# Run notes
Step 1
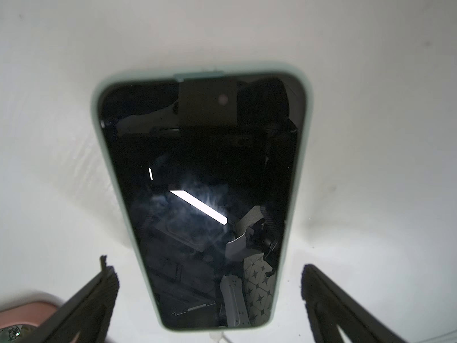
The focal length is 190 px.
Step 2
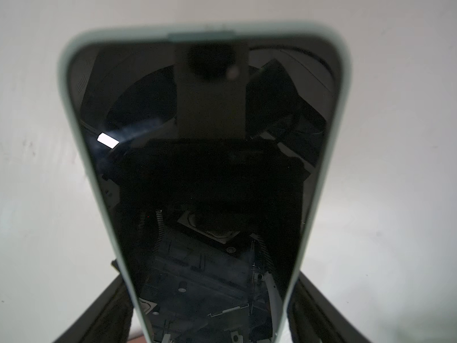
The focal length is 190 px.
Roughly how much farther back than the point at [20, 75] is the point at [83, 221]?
Around 3.2 centimeters
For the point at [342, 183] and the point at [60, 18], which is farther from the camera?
The point at [342, 183]
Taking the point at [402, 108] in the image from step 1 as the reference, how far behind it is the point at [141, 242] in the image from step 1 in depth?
Around 2.1 centimeters
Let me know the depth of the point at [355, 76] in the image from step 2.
Around 9.0 centimeters
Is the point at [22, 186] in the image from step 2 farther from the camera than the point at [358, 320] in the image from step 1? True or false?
True
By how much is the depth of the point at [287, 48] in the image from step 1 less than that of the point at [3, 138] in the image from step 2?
2.5 centimeters
